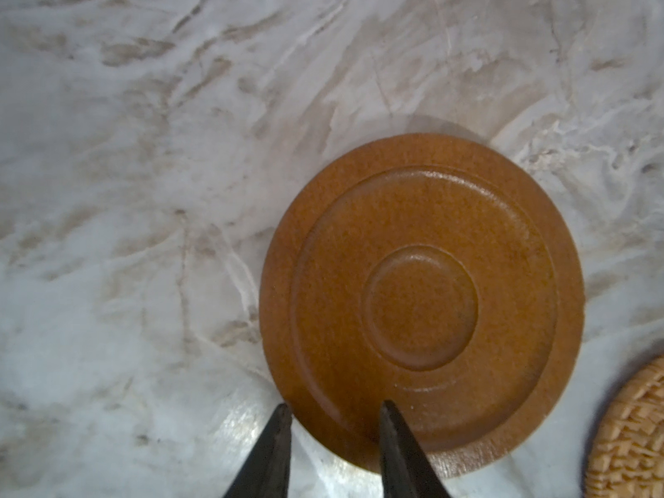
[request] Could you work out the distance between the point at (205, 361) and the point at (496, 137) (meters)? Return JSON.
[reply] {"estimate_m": 0.134}
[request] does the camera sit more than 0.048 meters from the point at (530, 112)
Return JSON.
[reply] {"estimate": true}
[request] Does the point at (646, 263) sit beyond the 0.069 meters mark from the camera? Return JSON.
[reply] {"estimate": true}
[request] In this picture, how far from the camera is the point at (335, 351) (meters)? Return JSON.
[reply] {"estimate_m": 0.098}
